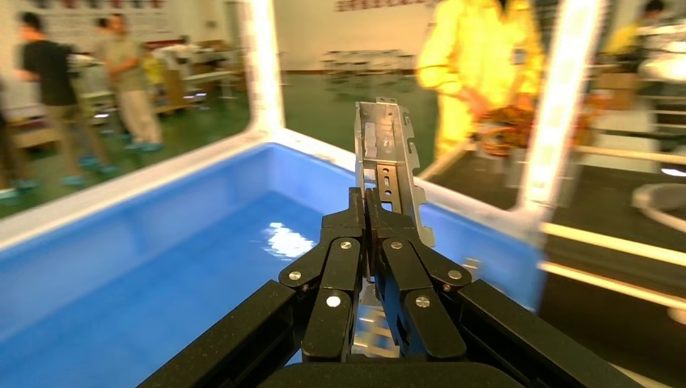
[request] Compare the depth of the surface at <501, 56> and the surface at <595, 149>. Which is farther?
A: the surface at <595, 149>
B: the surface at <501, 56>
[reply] A
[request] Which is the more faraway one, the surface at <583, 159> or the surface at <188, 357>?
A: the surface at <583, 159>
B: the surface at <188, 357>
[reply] A
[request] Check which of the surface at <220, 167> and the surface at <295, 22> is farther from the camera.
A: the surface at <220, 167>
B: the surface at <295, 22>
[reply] B
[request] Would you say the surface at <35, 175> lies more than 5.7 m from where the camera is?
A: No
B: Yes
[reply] A
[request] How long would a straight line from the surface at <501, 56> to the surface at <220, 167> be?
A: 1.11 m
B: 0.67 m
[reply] A
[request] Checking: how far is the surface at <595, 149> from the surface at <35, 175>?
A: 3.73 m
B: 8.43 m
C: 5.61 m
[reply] A
